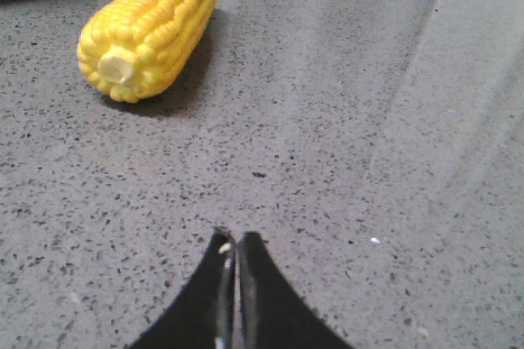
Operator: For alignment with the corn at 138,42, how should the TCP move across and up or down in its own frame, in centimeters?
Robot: left 4.5, then up 4.2
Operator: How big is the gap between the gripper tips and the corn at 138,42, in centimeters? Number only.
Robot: 12.4
